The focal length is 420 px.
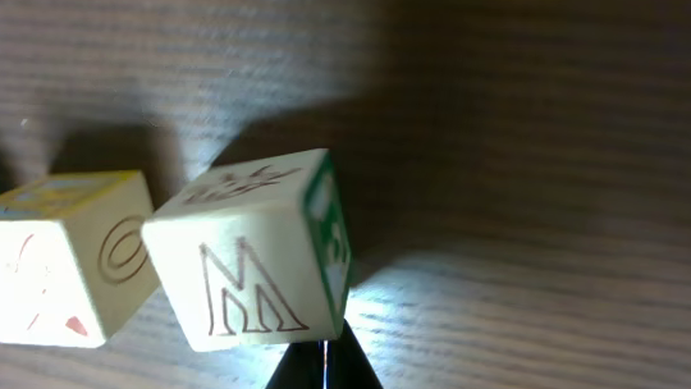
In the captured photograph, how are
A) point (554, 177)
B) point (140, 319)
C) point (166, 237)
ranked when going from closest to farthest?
point (166, 237) < point (554, 177) < point (140, 319)

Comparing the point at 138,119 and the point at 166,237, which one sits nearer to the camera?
the point at 166,237

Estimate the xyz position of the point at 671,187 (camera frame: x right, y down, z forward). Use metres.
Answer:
(0.066, -0.001, 0.089)

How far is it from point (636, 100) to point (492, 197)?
0.104ft

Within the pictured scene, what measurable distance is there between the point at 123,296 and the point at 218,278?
3.5 cm

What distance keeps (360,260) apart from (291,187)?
3.8cm

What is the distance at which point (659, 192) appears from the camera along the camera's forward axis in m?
0.089

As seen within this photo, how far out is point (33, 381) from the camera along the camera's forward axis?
13.7cm

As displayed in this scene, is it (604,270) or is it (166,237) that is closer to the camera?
(166,237)

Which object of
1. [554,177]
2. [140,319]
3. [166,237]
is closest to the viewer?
[166,237]

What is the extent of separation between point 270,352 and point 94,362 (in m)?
0.063

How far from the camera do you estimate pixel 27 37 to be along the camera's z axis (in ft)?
0.299

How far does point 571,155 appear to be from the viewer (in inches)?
3.48

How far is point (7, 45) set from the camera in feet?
0.303

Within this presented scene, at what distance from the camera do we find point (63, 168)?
10.3cm

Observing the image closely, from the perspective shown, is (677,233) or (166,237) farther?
(677,233)

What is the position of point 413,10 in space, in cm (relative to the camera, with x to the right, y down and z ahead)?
(1.3, -3.5, 8.1)

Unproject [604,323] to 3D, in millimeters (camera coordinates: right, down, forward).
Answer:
(62, 31, 102)

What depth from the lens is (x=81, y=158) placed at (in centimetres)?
10.1

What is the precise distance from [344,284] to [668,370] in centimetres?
8.4

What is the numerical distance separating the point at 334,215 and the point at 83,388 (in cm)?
11.7

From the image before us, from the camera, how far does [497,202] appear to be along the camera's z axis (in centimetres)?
9.4

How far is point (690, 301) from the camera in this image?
9.8 cm
